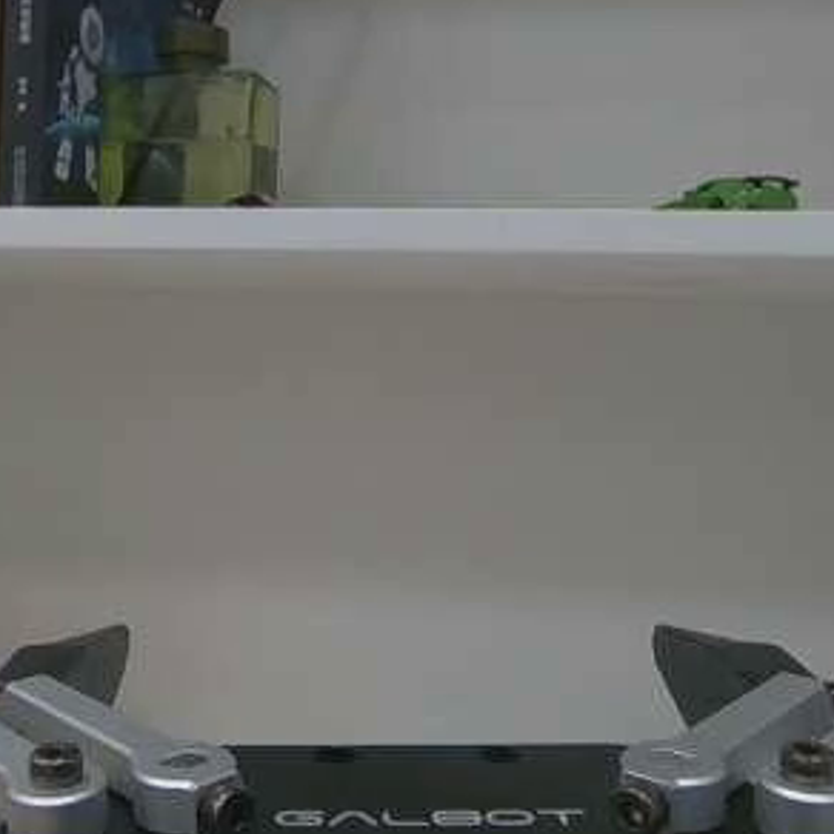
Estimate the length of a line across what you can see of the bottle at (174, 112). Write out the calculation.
True size ≈ 9.4 cm
Edges: (104, 112), (278, 112)
Apparent size = 278 - 104 = 174 px
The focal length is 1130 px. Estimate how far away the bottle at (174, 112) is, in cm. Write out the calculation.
Depth = focal length · true size / apparent size = 1130 · 9.4 / 174 = 61.0 cm
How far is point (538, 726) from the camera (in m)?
0.692
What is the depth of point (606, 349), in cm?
68.3
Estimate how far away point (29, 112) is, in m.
0.552
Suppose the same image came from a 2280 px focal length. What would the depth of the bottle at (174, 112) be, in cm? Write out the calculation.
Depth = focal length · true size / apparent size = 2280 · 9.4 / 174 = 123.2 cm
